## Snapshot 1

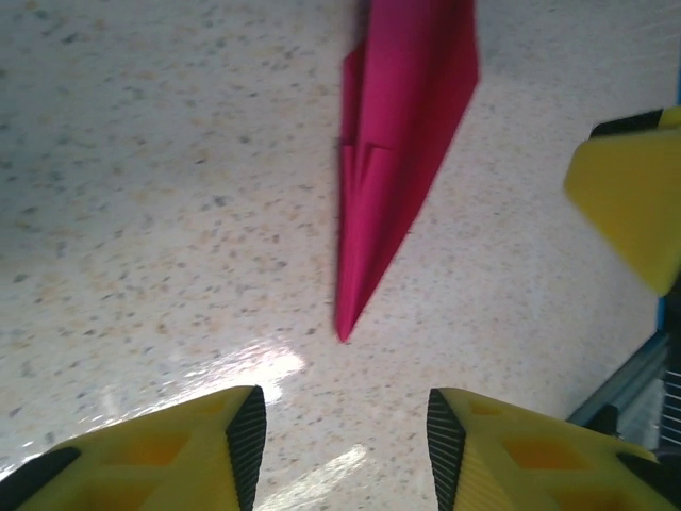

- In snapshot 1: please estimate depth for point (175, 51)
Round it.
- 14 centimeters
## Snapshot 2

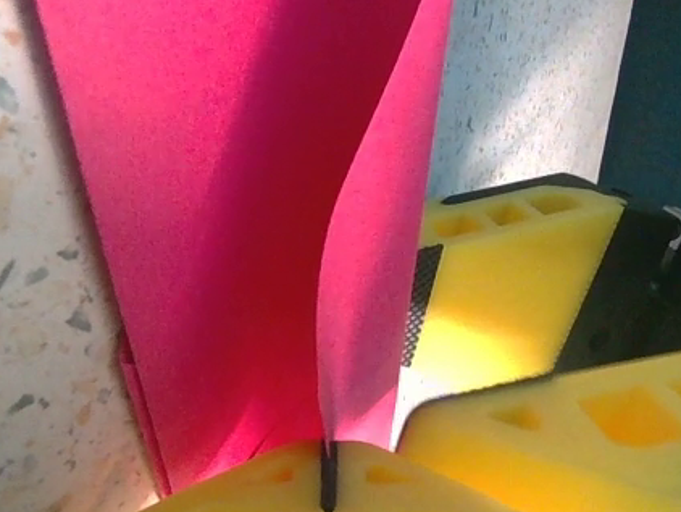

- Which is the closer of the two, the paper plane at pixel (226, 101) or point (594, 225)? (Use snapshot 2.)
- The paper plane at pixel (226, 101)
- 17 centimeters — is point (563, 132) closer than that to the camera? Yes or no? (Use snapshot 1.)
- No
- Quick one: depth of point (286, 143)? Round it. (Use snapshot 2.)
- 9 centimeters
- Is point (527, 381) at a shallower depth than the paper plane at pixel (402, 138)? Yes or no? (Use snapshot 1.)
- No
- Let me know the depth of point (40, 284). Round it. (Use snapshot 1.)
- 13 centimeters
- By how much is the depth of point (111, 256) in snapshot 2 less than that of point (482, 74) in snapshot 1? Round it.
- 18 centimeters
